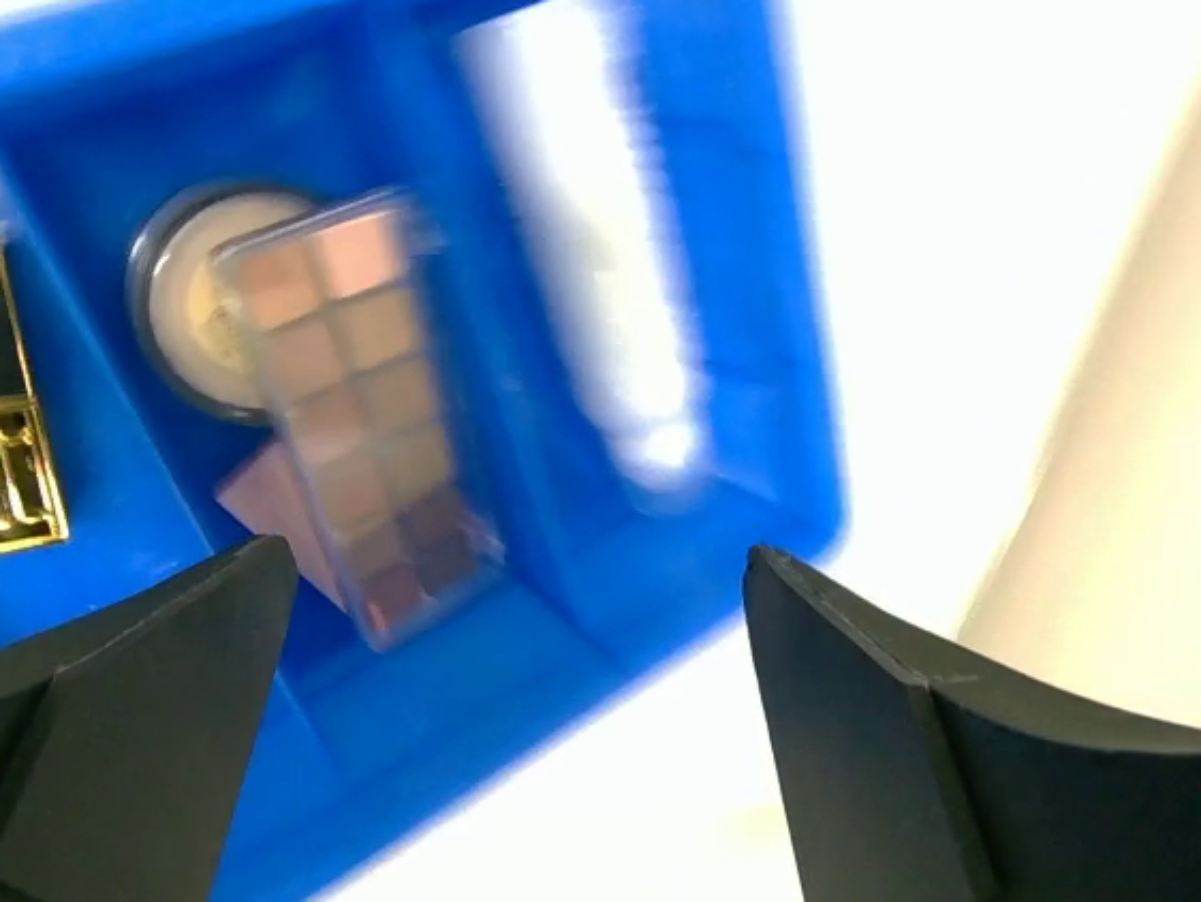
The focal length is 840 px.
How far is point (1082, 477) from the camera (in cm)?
49.2
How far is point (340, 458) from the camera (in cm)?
23.1
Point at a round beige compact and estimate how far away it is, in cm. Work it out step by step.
Pixel: (189, 336)
Edges: (184, 396), (232, 186)
Span in the image = sqrt((232 - 184)^2 + (396 - 186)^2) = 215 px
Real span ≈ 5.3 cm
Depth = focal length * real span / span in the image = 840 * 5.3 / 215 = 20.7 cm
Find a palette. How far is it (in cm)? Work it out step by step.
Pixel: (321, 289)
Edges: (292, 449), (443, 396)
Span in the image = sqrt((443 - 292)^2 + (449 - 396)^2) = 160 px
Real span ≈ 4.4 cm
Depth = focal length * real span / span in the image = 840 * 4.4 / 160 = 23.1 cm
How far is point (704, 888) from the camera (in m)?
0.43
